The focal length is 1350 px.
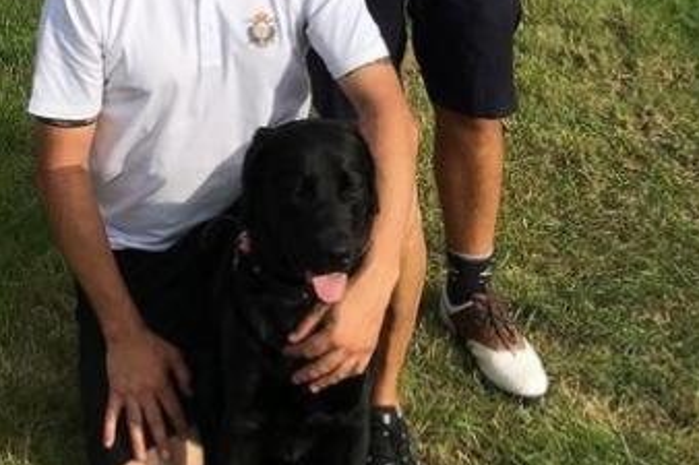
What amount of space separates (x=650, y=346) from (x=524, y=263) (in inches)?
19.0

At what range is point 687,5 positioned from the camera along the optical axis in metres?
5.41

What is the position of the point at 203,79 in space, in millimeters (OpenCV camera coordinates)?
(-309, -325, 2849)

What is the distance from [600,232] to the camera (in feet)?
13.6

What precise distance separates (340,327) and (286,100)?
610 millimetres

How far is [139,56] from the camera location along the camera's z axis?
9.13 feet

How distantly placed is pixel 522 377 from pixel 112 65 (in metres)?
1.34

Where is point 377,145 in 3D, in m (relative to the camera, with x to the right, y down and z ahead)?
(0.06, -0.18, 2.80)

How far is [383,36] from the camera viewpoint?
3226mm

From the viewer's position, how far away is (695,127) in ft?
15.3

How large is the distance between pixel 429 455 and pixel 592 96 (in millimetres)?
1985

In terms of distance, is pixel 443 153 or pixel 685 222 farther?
pixel 685 222

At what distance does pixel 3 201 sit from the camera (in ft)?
13.5

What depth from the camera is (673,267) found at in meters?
3.98

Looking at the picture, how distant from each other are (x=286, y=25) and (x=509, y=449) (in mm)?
1168

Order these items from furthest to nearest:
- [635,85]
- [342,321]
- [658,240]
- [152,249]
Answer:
1. [635,85]
2. [658,240]
3. [152,249]
4. [342,321]

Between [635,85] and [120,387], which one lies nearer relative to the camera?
[120,387]

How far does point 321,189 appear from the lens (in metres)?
2.51

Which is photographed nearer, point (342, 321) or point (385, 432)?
point (342, 321)

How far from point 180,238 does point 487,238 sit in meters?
0.87

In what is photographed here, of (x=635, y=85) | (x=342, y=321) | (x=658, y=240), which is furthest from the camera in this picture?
(x=635, y=85)

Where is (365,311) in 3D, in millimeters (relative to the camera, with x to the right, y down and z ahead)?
(29, 155, 2691)

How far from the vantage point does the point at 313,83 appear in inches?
124
